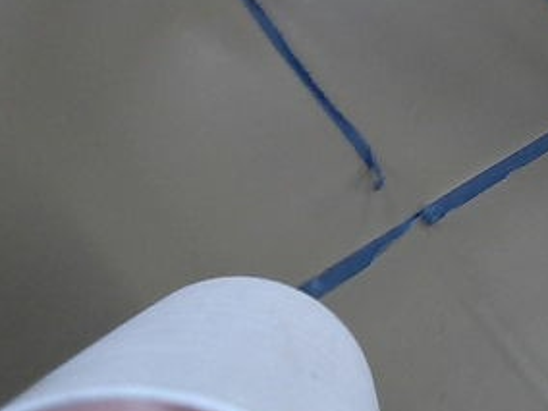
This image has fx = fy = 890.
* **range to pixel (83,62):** 0.45m.
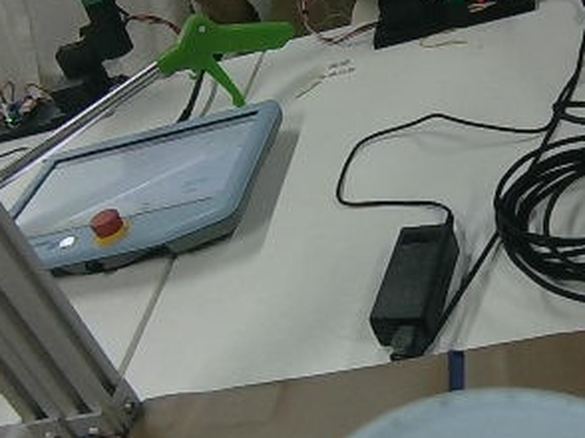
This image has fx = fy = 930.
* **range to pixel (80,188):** 1.03m.
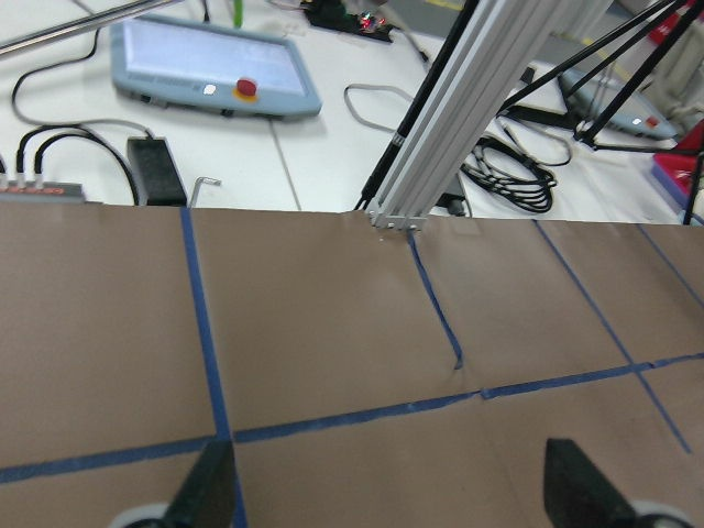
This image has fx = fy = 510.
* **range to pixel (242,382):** 0.42m.
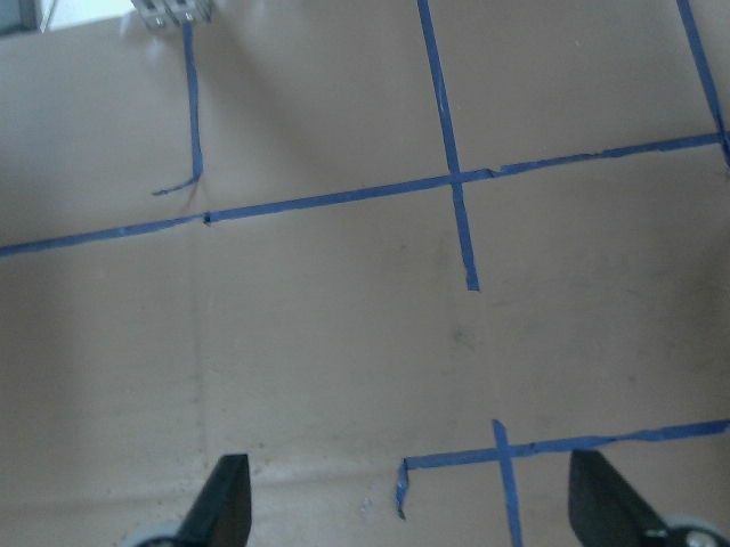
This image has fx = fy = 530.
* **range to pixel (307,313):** 0.47m.
